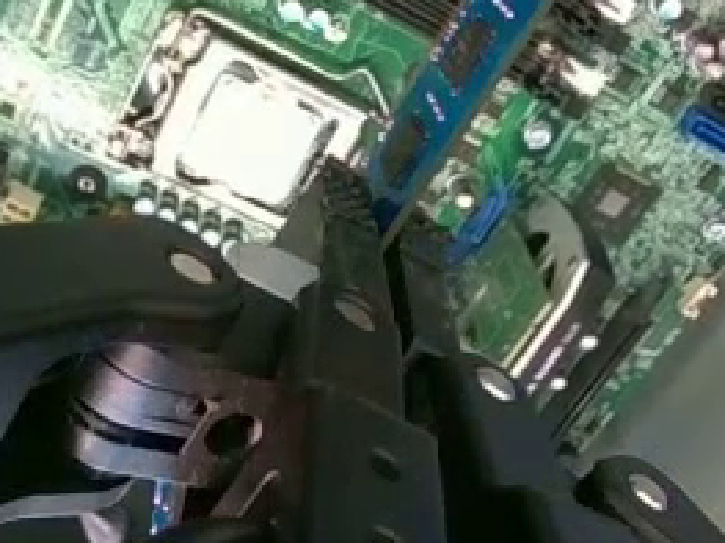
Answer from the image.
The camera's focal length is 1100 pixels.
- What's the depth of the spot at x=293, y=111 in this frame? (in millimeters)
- Approx. 319 millimeters.
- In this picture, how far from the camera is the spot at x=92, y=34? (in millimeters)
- Approx. 311 millimeters.
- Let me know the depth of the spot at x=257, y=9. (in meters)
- Approx. 0.311 meters.
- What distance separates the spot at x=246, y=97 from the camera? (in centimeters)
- Approx. 31.7 centimeters.
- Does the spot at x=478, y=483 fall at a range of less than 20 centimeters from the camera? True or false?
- True.
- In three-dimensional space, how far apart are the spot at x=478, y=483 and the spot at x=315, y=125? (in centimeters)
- Approx. 22.4 centimeters.
